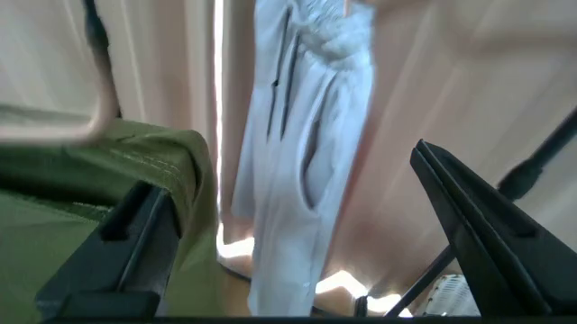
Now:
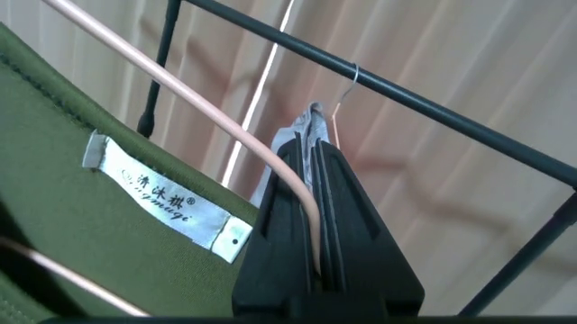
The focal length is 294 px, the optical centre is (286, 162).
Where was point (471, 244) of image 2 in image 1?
[520, 84]
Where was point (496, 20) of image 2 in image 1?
out of view
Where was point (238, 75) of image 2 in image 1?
out of view
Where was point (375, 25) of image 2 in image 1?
out of view
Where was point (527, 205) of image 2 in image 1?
out of view
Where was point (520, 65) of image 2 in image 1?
out of view
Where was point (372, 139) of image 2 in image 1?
out of view
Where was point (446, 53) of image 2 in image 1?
out of view
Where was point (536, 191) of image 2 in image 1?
out of view
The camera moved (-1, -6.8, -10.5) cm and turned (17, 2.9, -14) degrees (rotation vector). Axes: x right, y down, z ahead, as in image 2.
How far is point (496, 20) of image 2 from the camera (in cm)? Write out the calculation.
In image 1: out of view, so can't triangulate
Estimated depth ≈ 55.9 cm
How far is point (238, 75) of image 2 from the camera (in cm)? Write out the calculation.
In image 1: out of view, so can't triangulate
Estimated depth ≈ 71.0 cm
